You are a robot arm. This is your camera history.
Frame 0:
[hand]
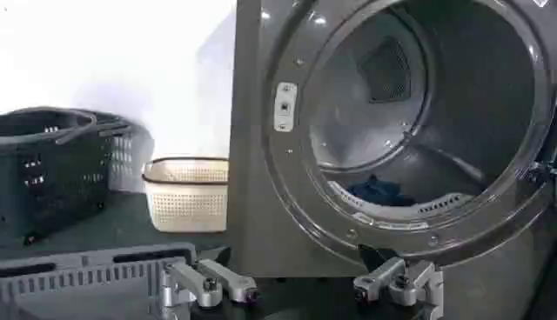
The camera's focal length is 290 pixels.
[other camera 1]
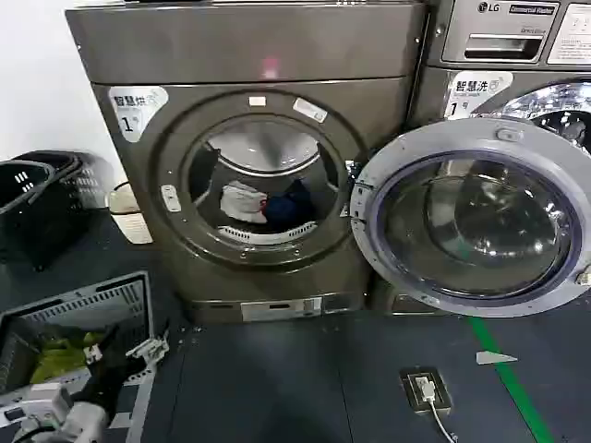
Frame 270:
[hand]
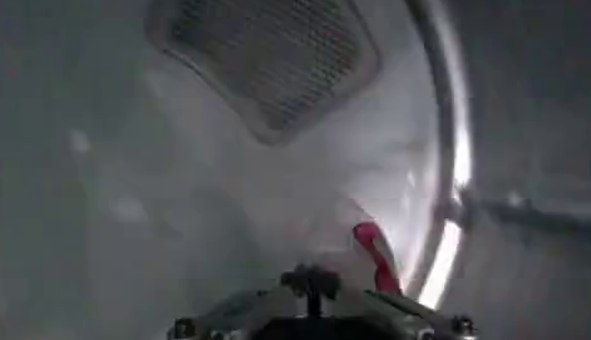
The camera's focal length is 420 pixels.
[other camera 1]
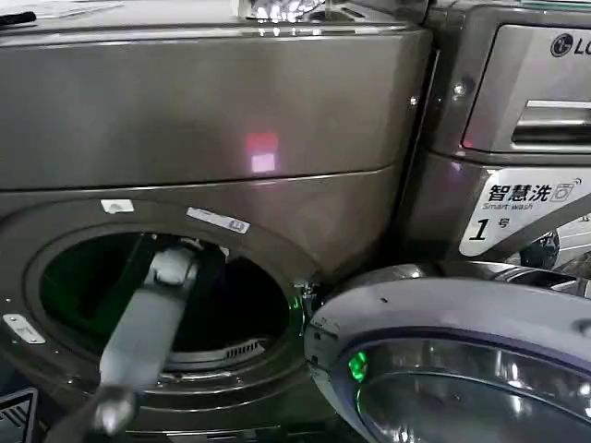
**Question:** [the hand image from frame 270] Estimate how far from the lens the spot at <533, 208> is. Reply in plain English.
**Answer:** About 39.8 centimetres.

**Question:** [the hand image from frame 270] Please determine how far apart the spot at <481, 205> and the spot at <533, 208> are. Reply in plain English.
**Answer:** It comes to 5.2 centimetres.

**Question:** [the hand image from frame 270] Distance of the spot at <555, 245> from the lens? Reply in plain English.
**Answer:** Approximately 38.6 centimetres.

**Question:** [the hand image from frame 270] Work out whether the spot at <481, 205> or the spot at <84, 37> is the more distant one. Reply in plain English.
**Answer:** The spot at <481, 205> sits farther back.

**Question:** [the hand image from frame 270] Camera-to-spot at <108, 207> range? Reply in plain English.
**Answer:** 40.5 centimetres from the camera.

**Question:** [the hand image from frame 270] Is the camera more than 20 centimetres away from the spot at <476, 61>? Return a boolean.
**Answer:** true

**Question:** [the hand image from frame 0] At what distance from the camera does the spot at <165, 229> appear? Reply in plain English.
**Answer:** 54.9 centimetres from the camera.

